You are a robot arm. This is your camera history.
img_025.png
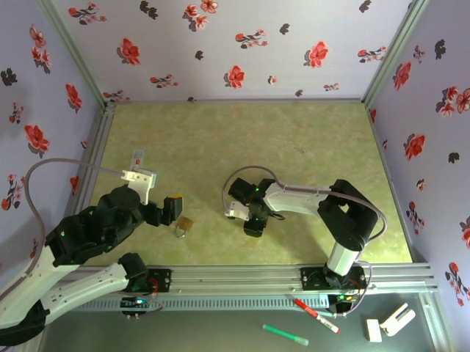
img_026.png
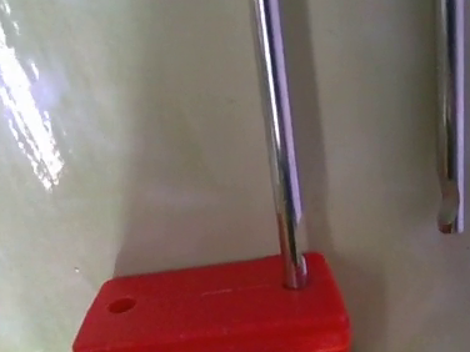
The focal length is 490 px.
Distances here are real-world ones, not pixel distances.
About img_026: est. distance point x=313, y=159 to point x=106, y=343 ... 4.1 centimetres
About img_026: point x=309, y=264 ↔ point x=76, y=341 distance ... 3.8 centimetres
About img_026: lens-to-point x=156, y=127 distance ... 7.5 centimetres
